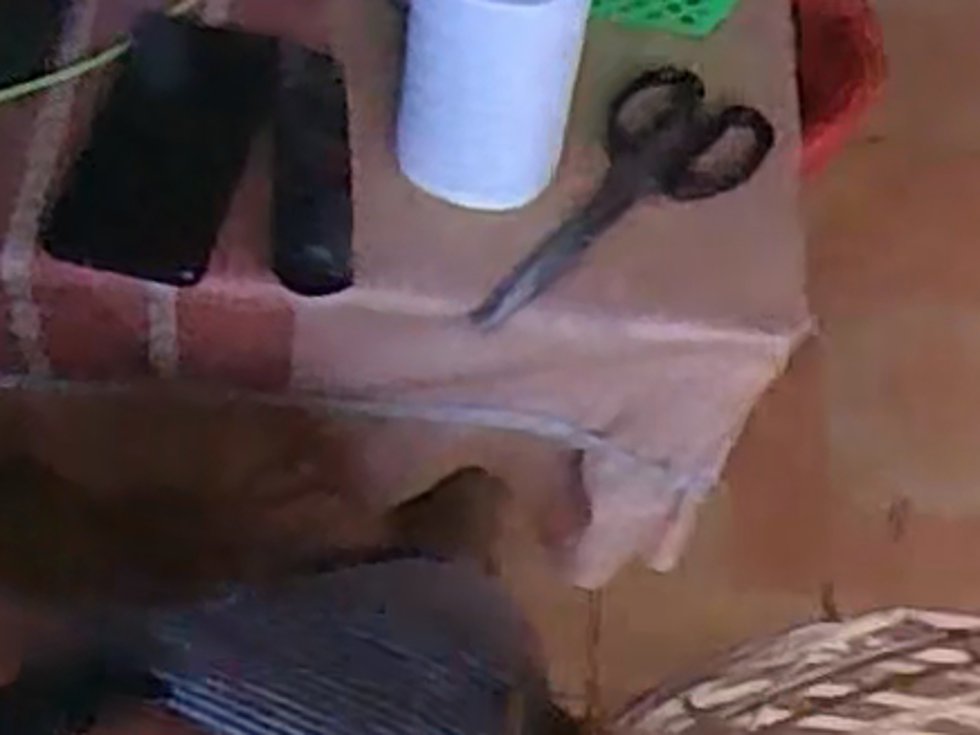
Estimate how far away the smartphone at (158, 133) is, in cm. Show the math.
Edge pixels: (212, 24), (113, 273)
Physical size parallel to the image plane: about 13.2 cm
Apparent size = sqrt((212 - 113)^2 + (273 - 24)^2) = 268 px
Focal length: about 1500 px
Distance = focal length * physical size / apparent size = 1500 * 13.2 / 268 = 73.9 cm
